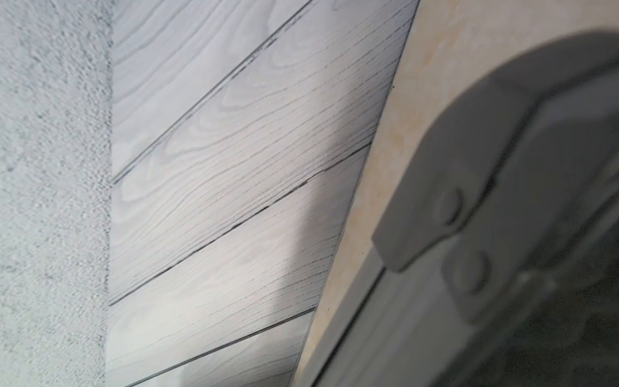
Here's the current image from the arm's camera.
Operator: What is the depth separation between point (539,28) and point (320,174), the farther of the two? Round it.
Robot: around 13cm
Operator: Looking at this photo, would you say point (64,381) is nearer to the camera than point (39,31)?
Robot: nope
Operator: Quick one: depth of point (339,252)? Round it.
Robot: around 43cm
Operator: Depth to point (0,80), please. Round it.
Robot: around 22cm
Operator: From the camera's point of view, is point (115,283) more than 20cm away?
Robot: yep
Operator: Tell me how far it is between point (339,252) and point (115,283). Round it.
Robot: around 26cm
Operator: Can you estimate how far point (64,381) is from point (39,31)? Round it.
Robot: around 30cm
